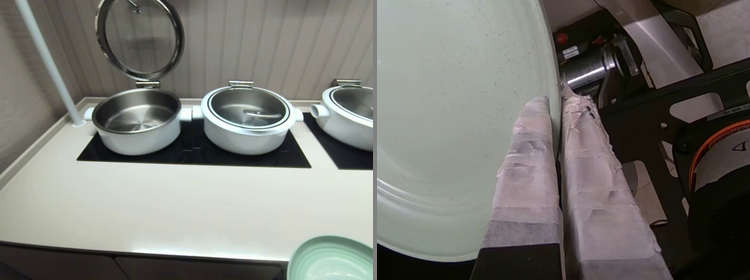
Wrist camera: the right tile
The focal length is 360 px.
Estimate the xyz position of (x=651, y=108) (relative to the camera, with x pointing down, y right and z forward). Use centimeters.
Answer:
(-2.5, 6.7, 29.0)

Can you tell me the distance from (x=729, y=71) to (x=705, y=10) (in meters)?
0.824

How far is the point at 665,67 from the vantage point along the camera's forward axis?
89.0 centimetres

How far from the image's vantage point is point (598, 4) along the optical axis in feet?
2.809

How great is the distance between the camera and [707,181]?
23.2cm

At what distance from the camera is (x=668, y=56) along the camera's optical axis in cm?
87.3

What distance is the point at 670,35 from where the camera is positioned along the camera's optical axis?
87.2cm

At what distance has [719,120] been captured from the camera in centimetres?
26.9

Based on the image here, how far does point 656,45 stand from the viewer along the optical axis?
34.14 inches

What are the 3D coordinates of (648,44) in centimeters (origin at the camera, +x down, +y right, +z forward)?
(-22.7, 19.5, 87.2)

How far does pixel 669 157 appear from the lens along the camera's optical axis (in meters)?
0.306

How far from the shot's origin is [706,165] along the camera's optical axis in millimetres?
242

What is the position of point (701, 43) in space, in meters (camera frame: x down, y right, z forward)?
(-0.233, 0.327, 0.898)
